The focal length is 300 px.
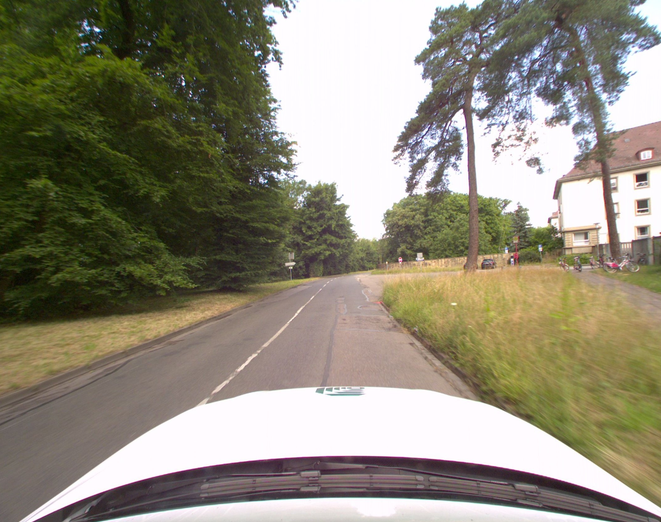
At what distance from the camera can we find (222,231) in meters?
20.3

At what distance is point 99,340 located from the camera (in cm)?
732

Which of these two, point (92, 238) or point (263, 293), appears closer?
point (92, 238)

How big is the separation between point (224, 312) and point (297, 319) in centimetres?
466

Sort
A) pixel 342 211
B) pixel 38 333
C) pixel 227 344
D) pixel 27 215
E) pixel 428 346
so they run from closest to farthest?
pixel 428 346 < pixel 227 344 < pixel 38 333 < pixel 27 215 < pixel 342 211

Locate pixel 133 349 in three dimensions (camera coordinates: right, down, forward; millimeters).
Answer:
(-4614, 2051, 7081)

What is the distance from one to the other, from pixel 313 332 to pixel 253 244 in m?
18.0

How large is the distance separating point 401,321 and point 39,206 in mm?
11505

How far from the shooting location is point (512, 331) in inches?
165

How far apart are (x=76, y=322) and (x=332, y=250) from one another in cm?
4676

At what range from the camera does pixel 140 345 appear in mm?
7376

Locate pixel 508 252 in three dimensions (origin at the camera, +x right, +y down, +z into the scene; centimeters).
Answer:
(2905, -139, 4838)

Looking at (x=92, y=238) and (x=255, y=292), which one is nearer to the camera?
(x=92, y=238)

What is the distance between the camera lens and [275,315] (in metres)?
10.6

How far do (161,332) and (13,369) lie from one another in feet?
11.2

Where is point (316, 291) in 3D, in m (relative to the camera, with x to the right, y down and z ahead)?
(-0.90, 2.04, 20.04)

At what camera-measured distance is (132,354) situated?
692 centimetres

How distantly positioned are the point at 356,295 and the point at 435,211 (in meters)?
65.6

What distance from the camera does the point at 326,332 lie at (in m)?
7.29

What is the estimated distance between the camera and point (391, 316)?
9.81 metres

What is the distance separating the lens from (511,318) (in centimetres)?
426

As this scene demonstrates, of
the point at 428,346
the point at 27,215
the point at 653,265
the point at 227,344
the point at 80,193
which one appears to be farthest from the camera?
the point at 653,265

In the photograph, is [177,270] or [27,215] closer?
[27,215]
